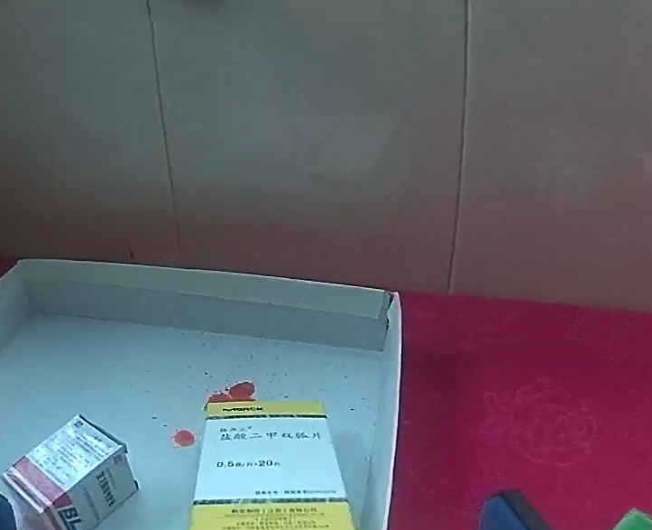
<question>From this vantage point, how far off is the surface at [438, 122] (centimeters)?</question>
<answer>34.0</answer>
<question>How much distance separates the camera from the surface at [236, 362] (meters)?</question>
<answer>0.316</answer>
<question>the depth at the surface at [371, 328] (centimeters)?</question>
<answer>32.2</answer>
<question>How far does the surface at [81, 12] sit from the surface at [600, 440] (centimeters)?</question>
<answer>41.4</answer>
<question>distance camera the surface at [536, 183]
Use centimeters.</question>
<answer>34.8</answer>
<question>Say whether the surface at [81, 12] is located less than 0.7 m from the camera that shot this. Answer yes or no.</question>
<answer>yes</answer>
